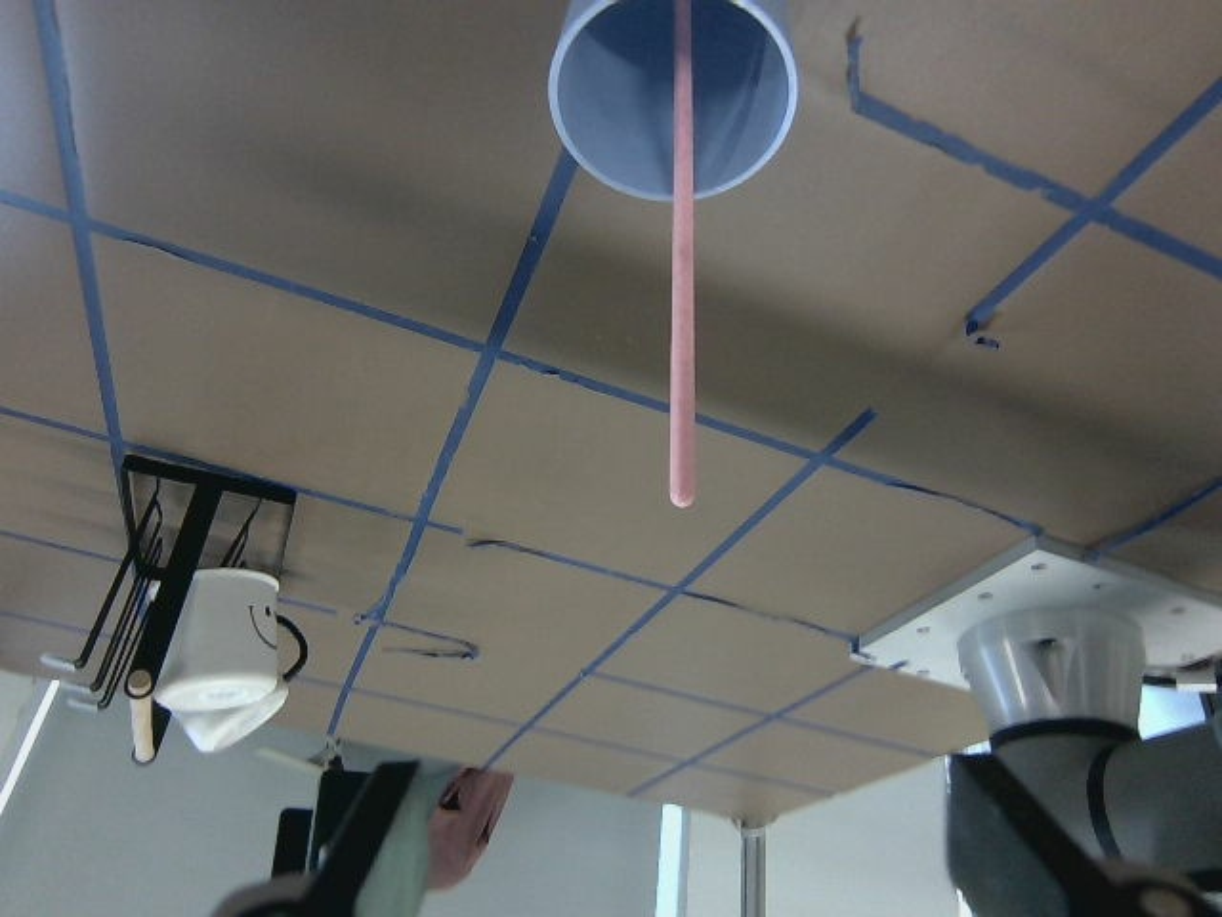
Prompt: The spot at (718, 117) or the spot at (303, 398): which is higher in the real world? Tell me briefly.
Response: It's the spot at (718, 117).

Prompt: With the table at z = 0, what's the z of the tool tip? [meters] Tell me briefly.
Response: I'd estimate 0.314 meters.

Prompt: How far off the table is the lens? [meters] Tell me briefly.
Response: The camera is at 0.356 meters.

